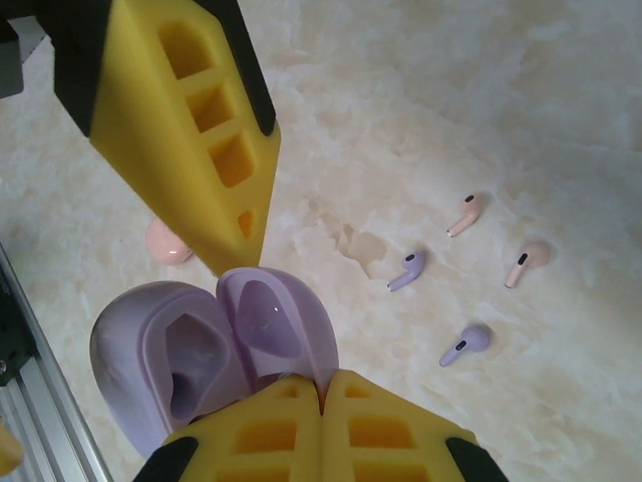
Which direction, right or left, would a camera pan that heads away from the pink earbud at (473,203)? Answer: left
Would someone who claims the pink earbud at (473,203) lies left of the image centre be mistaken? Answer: yes
